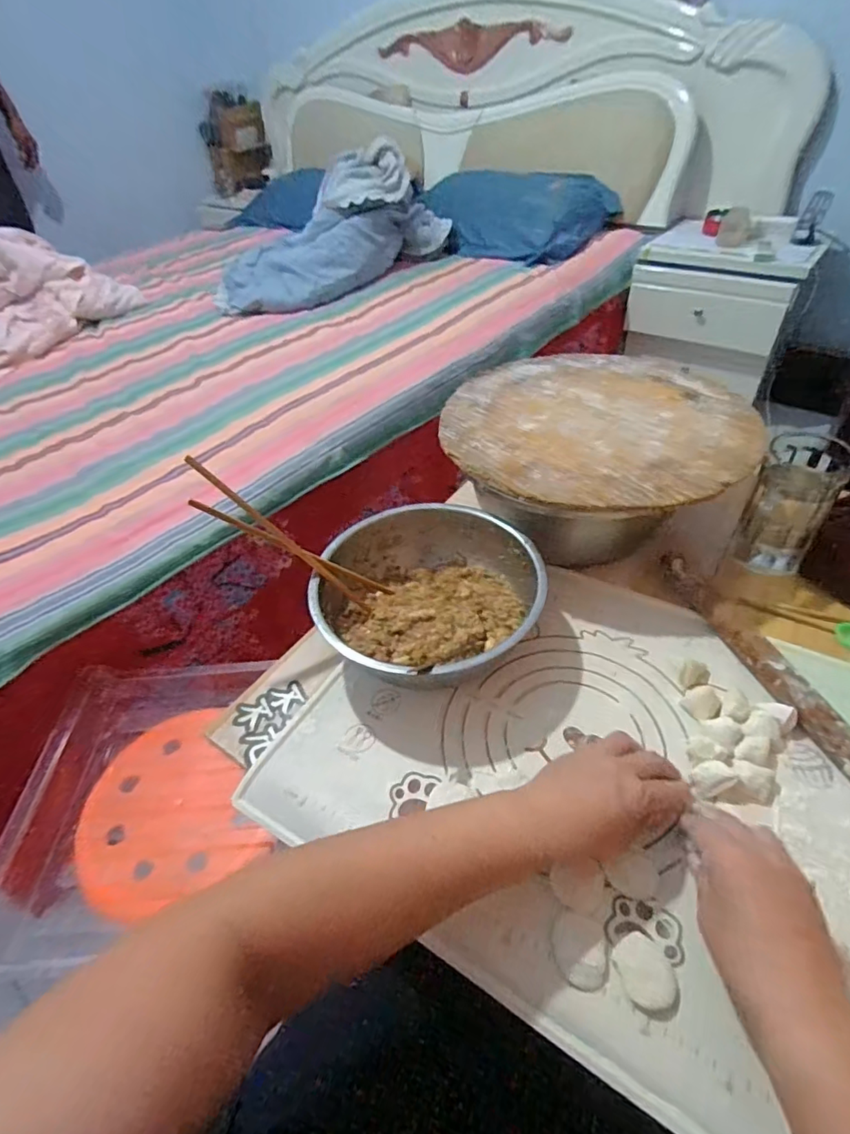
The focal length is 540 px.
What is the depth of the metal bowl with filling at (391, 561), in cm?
56.8
